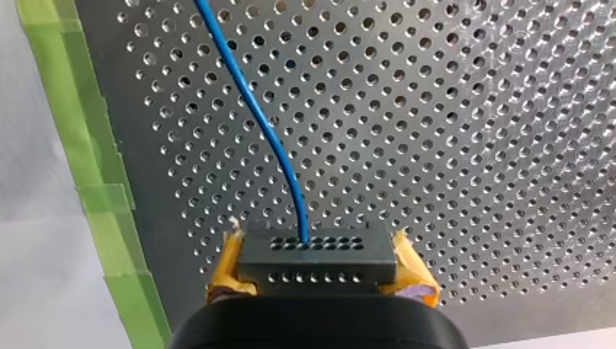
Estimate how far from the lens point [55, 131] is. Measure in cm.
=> 34.3
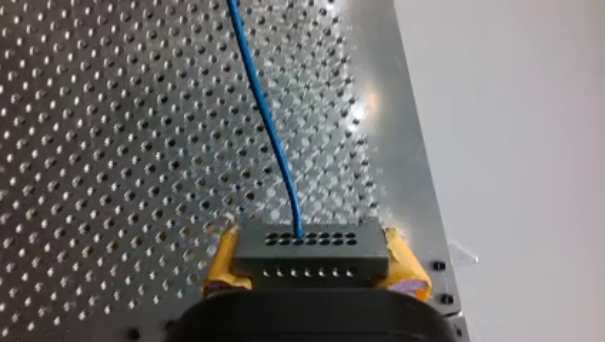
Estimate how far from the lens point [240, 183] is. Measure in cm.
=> 38.5
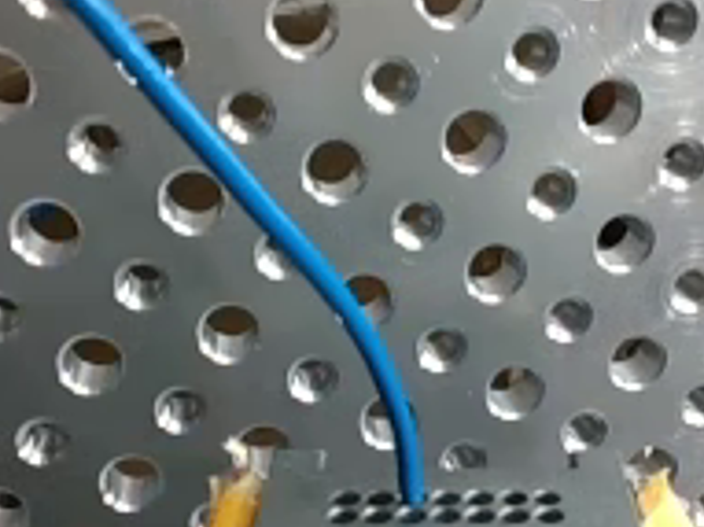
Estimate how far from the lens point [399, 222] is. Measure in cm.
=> 16.3
